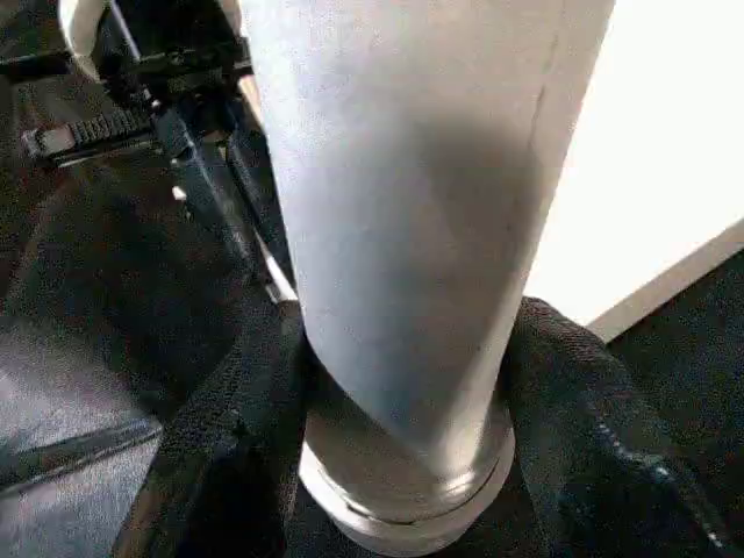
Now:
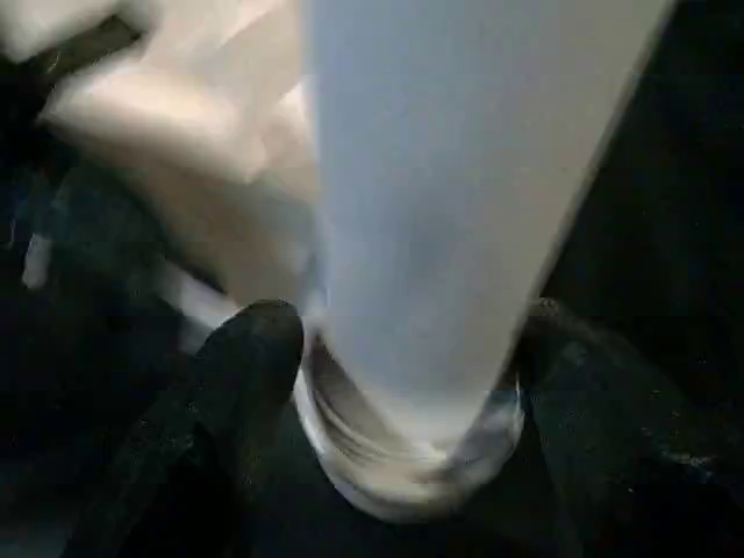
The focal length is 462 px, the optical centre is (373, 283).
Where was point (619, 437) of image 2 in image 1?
on the gripper
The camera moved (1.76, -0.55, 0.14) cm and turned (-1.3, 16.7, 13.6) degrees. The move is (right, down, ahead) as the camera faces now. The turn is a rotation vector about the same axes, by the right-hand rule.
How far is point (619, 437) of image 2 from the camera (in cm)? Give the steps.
In image 1: it moves with the camera, so can't triangulate
Depth ≈ 6.9 cm
